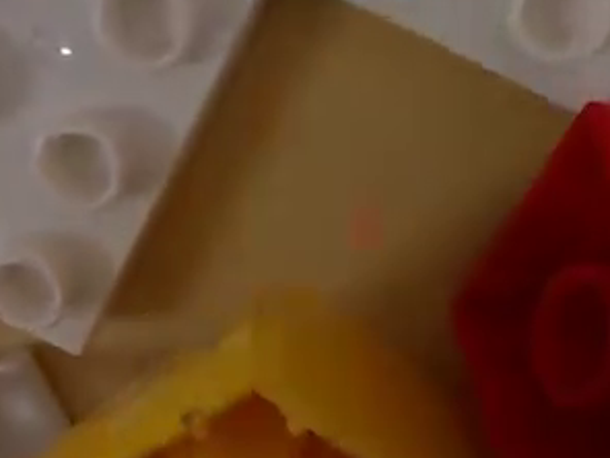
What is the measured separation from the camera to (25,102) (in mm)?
88

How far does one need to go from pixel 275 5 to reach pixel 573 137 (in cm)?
3.5

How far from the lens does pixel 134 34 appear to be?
85 millimetres

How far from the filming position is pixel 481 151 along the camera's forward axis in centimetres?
9.3

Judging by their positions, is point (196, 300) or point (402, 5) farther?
point (196, 300)

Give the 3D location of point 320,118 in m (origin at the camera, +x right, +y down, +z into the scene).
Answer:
(0.002, -0.012, 0.094)

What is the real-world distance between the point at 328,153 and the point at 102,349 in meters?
0.041

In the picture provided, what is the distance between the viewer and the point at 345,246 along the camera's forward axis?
9.9 cm

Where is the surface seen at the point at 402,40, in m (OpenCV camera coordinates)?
(0.011, -0.021, 0.090)

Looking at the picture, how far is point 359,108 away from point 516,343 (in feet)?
0.105

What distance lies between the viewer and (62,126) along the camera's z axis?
8.7cm

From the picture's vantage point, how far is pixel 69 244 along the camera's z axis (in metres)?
0.093

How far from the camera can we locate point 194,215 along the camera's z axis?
0.100 meters

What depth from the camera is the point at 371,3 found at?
80 millimetres

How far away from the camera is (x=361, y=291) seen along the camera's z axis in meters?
0.101

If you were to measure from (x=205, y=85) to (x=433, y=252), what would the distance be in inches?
1.32

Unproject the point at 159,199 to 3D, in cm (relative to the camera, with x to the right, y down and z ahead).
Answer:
(-1.6, -0.3, 9.2)

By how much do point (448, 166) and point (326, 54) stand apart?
1.9 centimetres
